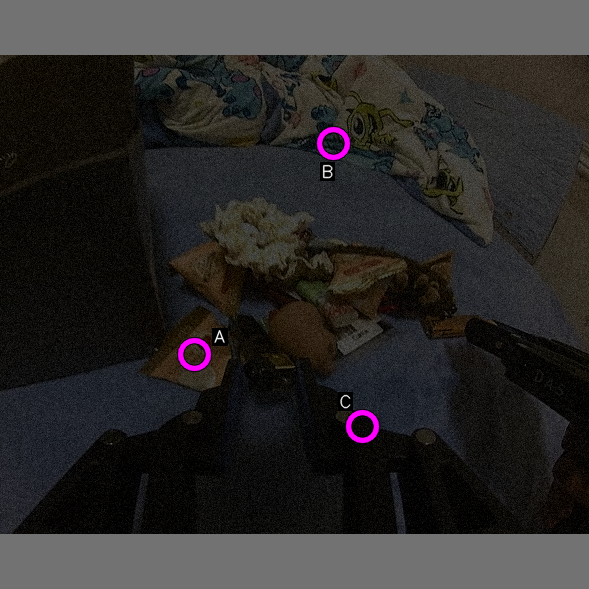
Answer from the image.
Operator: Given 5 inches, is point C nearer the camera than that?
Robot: Yes
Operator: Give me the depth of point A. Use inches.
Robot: 5.2 inches
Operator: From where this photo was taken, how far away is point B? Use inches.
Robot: 23.1 inches
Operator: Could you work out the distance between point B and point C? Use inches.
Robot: 26.2 inches
